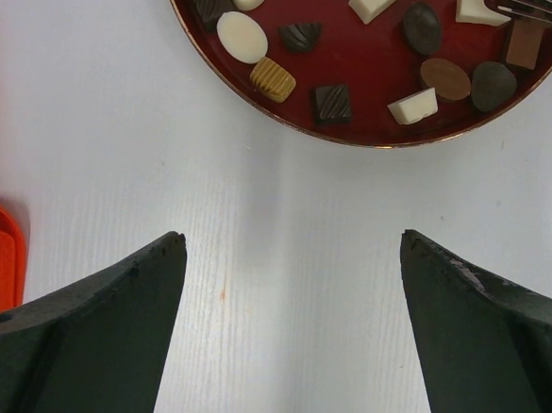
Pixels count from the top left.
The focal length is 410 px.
[INFO] red plate in view: Yes
[INFO] chocolate position in the image: (242,37)
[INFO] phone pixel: Not in this picture
